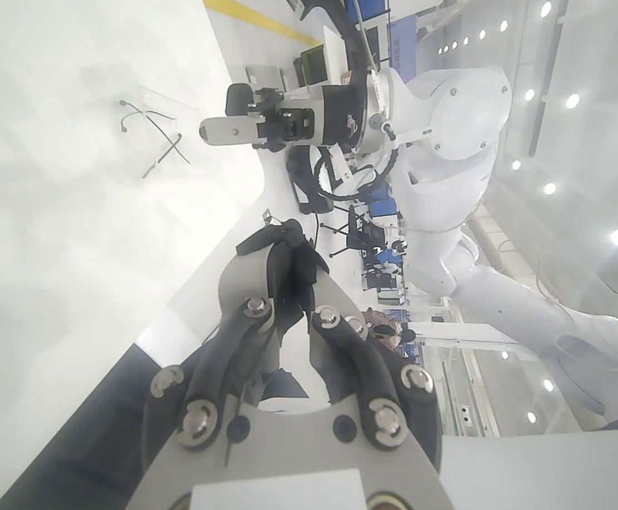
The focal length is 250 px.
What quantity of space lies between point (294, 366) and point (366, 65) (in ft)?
7.527

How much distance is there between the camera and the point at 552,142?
14.719 feet

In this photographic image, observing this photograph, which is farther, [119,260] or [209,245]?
[209,245]

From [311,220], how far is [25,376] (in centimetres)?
286.6

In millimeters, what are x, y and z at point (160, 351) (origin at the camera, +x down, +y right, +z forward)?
(247, -386, 625)

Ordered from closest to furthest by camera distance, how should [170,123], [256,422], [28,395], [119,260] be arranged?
[256,422], [28,395], [119,260], [170,123]

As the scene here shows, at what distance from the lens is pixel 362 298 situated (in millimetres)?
4823

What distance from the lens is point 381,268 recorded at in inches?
188.00

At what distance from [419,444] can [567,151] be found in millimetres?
6226

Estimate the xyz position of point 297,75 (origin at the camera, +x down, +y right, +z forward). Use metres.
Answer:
(-1.833, -0.131, 2.511)

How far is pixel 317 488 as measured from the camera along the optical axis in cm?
5.0

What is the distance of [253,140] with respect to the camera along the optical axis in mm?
237

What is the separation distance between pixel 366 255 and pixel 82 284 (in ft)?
15.398

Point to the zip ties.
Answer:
(171, 142)

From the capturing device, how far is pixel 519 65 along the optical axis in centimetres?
483.7

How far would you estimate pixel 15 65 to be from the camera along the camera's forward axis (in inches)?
7.34

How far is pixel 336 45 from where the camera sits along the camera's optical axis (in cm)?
172.6

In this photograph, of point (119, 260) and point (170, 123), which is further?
point (170, 123)
